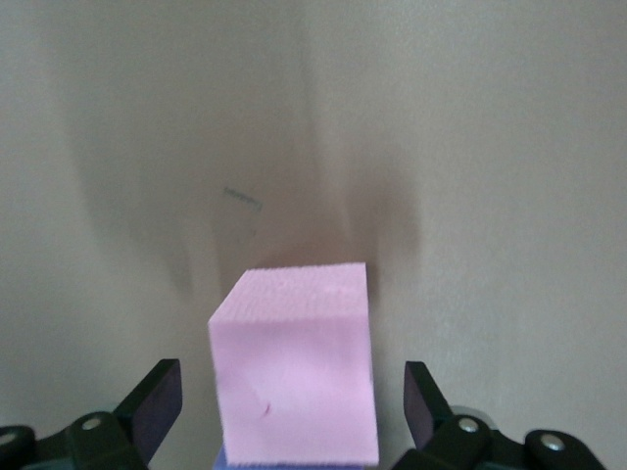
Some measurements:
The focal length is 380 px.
Q: Hey, is the pink block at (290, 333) within 10cm of your fingertips right now?
A: yes
